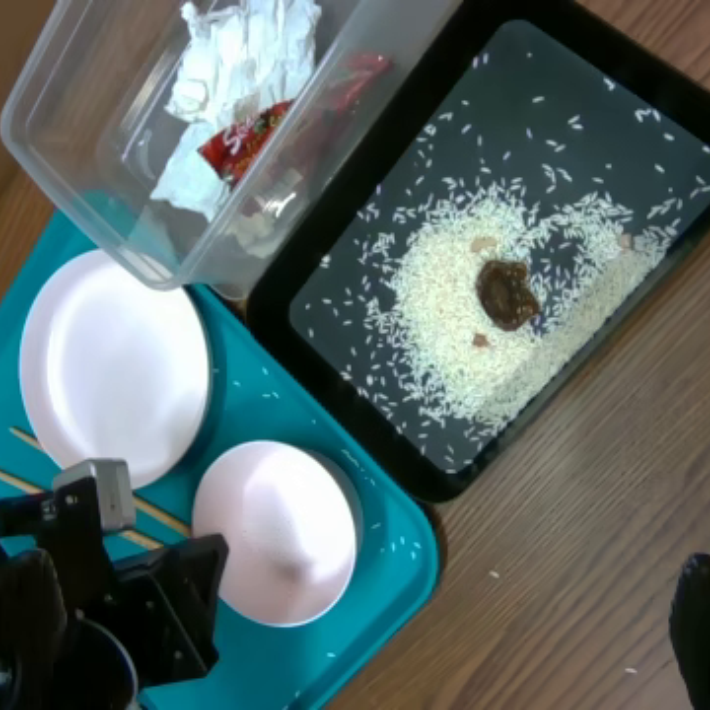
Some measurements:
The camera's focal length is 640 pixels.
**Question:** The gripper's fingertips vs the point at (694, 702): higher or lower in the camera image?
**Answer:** higher

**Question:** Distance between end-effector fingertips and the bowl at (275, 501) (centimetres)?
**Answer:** 37.4 centimetres

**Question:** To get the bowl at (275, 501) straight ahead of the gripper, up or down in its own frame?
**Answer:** down

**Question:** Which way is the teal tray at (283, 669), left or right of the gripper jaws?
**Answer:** left

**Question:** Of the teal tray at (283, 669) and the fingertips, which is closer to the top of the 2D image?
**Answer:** the fingertips

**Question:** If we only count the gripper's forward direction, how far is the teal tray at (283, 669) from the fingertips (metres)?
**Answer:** 0.257 metres

